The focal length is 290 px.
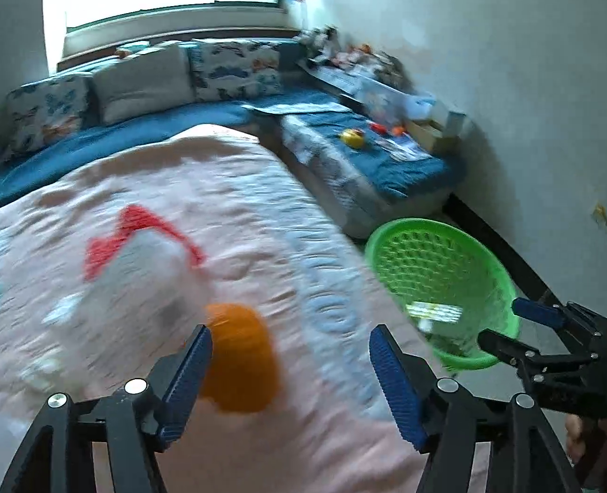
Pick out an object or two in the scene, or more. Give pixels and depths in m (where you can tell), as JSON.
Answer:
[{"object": "white plastic bag", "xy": [139, 279], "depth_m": 0.187}, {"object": "green mesh basket", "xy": [473, 261]}]

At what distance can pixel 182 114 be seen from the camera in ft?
4.59

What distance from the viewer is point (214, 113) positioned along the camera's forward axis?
1.42 m

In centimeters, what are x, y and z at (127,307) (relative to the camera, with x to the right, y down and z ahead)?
(-12.8, 4.4, 17.9)

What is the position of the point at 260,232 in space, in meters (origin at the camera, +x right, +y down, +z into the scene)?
(-0.052, -0.017, 0.349)

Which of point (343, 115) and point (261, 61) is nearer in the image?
point (343, 115)

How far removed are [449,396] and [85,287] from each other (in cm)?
33.7

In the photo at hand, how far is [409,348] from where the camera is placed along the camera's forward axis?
0.26 metres

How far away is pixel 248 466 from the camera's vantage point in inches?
6.65

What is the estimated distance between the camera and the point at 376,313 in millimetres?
288

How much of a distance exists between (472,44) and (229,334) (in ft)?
5.65

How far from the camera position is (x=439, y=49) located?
123.9 centimetres

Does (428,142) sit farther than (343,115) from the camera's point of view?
No

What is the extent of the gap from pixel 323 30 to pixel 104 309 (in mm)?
2325

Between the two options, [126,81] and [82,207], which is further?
[126,81]

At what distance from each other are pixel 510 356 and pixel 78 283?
1.350 ft

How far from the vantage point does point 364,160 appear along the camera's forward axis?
3.940ft

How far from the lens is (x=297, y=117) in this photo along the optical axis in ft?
4.71
